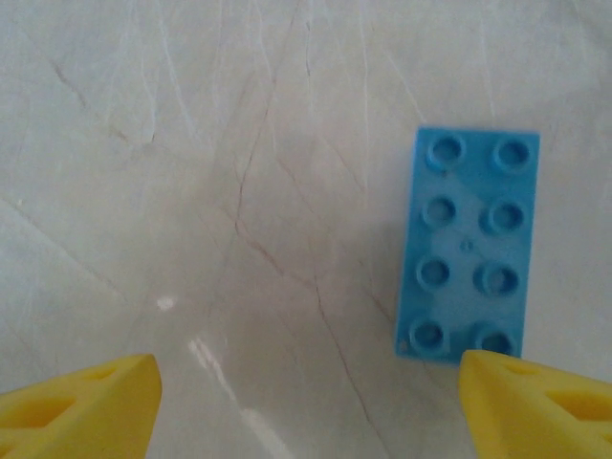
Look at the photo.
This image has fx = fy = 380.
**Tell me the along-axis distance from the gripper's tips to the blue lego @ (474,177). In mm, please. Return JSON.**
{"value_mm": 28}

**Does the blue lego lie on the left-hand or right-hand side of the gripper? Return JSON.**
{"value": "right"}

